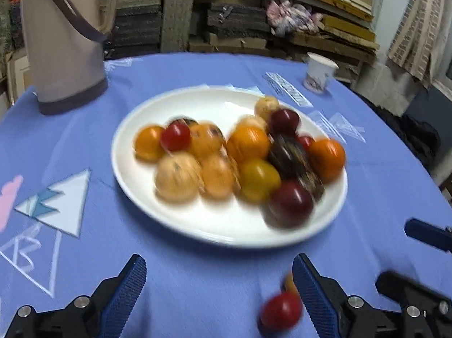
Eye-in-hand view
(1) In the real world, how wide is the red tomato @ (175, 138) (centimeters)?
Solution: 2.7 cm
(2) Next, the distance between the tall beige thermos jug @ (71, 48) and the paper cup @ (322, 68). Measure in centimeters.
Solution: 49.7 cm
(3) If you stretched a string from the white plate @ (232, 223) straight to the red tomato @ (175, 138), how long would it be (centimeters)?
Solution: 9.2 cm
